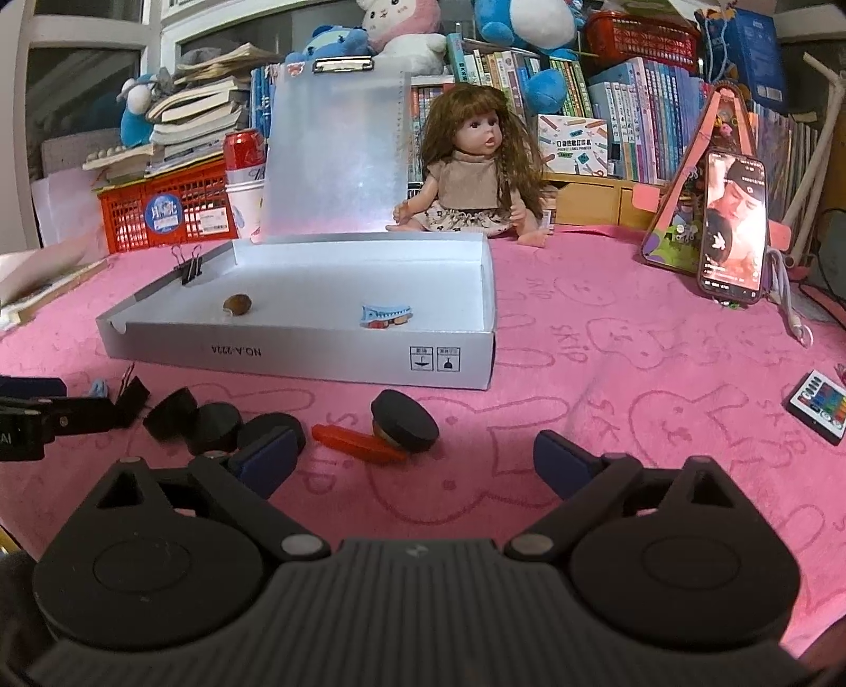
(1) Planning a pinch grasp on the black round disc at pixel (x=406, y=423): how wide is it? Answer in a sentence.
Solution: The width of the black round disc at pixel (x=406, y=423) is 1.3 inches.
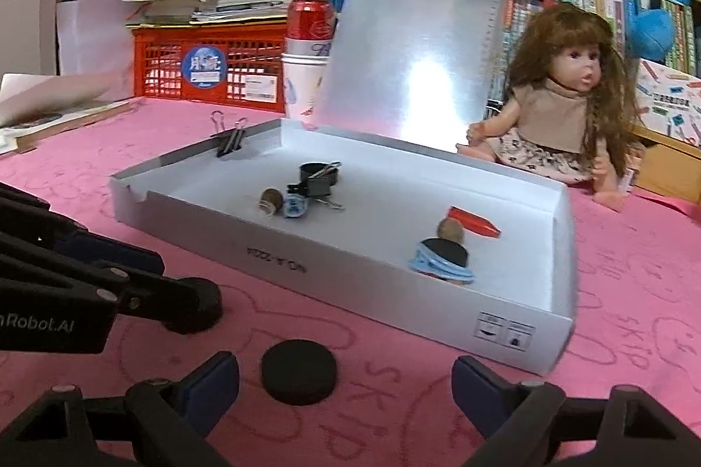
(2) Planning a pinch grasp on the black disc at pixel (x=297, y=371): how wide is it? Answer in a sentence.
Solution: The width of the black disc at pixel (x=297, y=371) is 1.3 inches.
